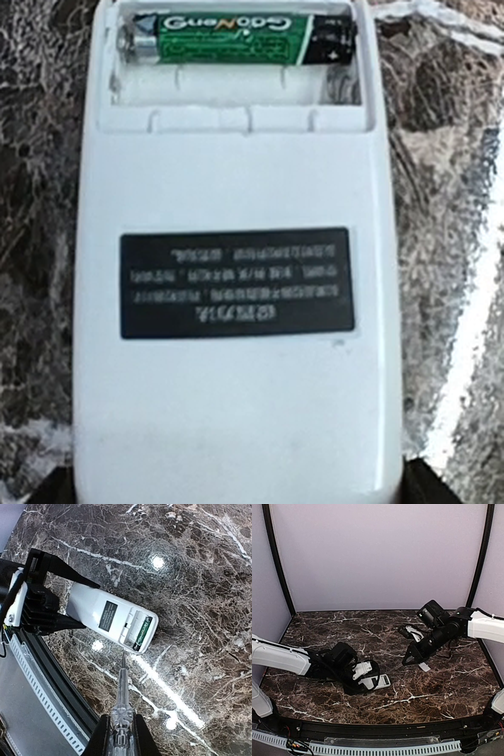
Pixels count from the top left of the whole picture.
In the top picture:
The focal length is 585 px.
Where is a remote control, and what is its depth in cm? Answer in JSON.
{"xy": [241, 369], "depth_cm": 8.7}
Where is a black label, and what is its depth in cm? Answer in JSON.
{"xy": [237, 281], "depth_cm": 9.1}
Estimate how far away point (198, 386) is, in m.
0.086
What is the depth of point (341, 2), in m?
0.110
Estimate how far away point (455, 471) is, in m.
0.123
